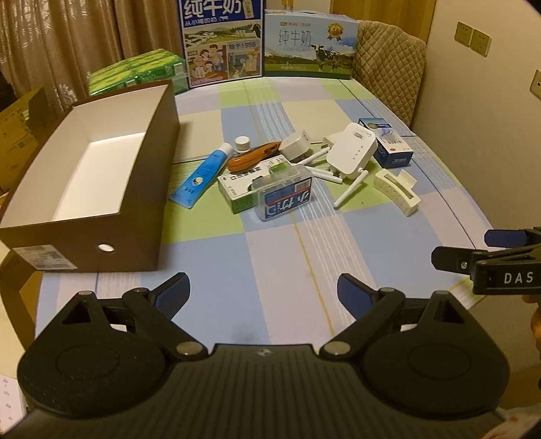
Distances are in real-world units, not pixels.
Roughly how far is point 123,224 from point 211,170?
210 millimetres

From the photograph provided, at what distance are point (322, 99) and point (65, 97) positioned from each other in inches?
66.79

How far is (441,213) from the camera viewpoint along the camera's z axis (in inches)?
14.40

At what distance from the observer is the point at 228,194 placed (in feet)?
1.146

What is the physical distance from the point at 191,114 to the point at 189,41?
0.713 ft

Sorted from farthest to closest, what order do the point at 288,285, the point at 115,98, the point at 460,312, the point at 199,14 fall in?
the point at 199,14 → the point at 115,98 → the point at 288,285 → the point at 460,312

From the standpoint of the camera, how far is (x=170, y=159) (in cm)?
41.8

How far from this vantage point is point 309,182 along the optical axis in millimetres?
344

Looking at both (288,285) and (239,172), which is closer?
(288,285)

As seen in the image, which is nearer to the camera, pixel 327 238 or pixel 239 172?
pixel 327 238

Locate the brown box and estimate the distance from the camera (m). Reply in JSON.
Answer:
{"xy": [135, 216], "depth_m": 0.245}

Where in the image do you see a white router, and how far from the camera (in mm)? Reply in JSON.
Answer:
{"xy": [353, 154], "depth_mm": 382}

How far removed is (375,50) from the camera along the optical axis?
70.0 cm

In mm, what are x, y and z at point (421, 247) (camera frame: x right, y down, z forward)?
(238, 51, 325)

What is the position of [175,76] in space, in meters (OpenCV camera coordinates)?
(-0.234, -0.362, 0.564)

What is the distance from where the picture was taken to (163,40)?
1.193 m

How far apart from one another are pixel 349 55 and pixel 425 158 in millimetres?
403

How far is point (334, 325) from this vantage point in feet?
0.858

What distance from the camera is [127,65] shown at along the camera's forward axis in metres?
0.563
